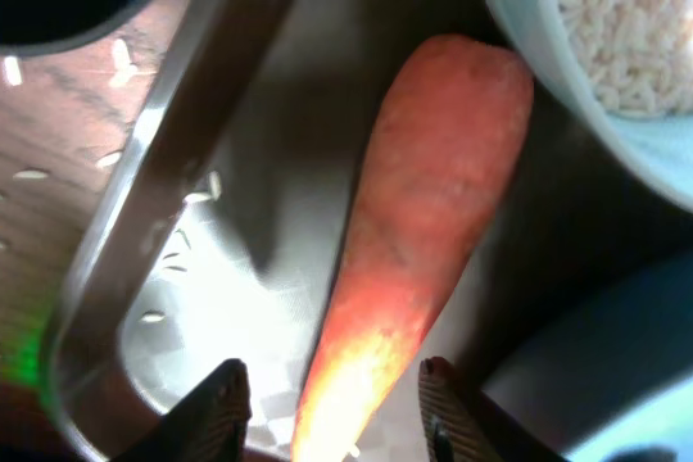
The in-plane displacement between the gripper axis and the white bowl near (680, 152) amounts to 2.6 inches to the right and 2.0 inches up.
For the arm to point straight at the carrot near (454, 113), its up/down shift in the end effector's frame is 2.3 inches up.
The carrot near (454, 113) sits 2.5 inches from the gripper's fingertips.
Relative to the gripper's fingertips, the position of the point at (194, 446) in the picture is lower.
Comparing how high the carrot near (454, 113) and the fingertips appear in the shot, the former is higher.
